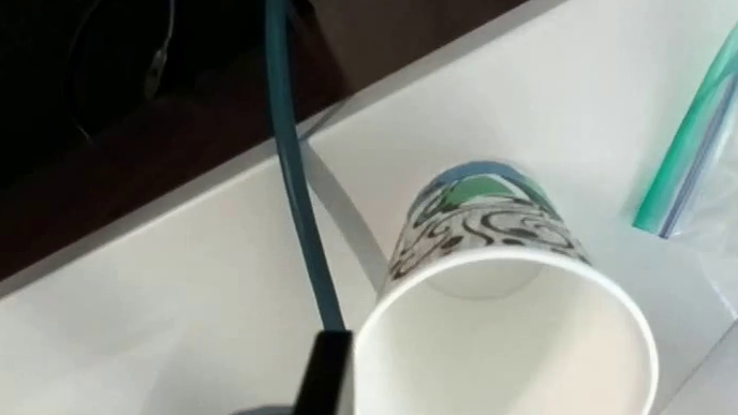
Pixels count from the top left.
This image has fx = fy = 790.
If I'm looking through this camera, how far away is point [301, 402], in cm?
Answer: About 12.7 centimetres from the camera.
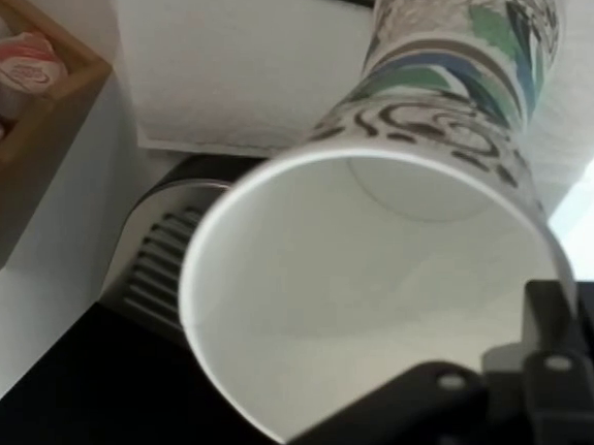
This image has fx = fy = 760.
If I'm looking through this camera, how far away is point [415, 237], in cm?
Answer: About 26.2 centimetres from the camera.
